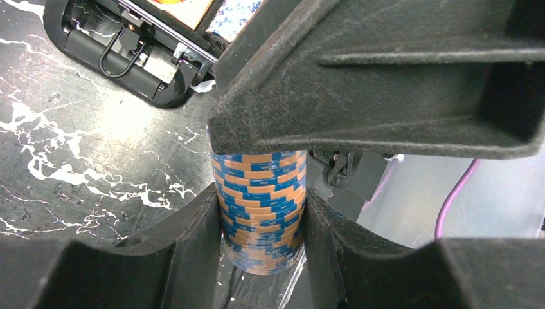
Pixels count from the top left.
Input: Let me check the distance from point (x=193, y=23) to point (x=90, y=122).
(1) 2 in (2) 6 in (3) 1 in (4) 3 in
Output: (2)
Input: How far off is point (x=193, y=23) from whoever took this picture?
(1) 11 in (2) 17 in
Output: (1)
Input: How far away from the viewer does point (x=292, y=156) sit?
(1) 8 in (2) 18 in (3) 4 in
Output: (3)
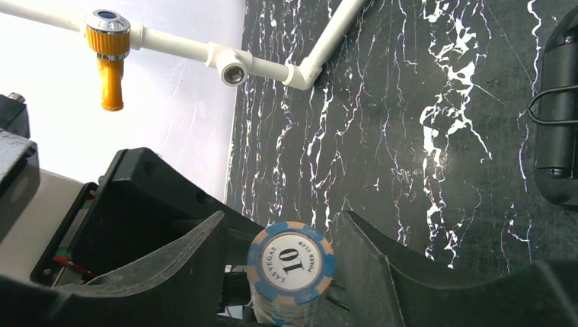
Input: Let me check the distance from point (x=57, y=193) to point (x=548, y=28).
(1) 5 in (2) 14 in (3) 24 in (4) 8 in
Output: (2)
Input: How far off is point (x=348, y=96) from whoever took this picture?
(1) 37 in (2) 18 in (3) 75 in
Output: (2)
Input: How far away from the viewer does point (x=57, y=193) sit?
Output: 6 in
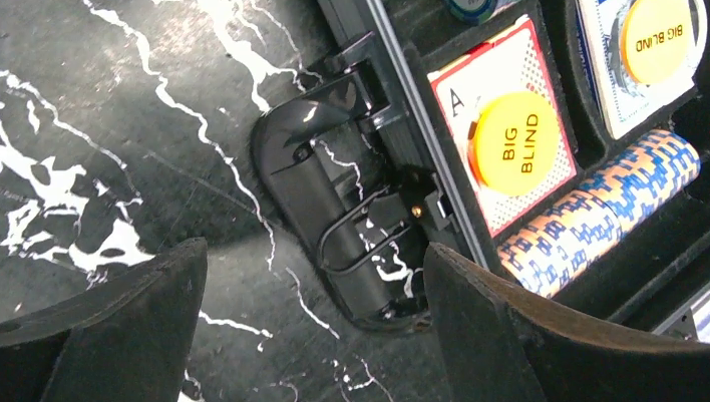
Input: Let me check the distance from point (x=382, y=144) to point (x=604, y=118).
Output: 5 in
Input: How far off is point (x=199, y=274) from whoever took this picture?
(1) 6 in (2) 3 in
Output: (1)
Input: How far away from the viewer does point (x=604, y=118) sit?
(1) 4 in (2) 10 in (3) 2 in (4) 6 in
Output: (2)
